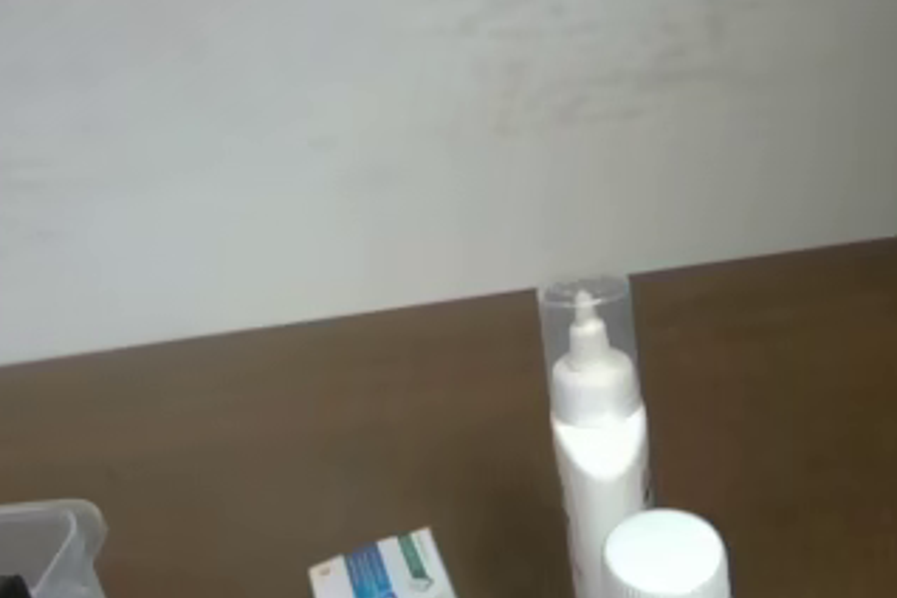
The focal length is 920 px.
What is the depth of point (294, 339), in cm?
62.7
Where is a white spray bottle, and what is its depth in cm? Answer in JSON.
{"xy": [596, 432], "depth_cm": 29.1}
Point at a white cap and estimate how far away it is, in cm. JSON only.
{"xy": [667, 551], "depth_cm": 22.1}
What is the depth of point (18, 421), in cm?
58.7
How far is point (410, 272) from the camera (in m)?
0.655
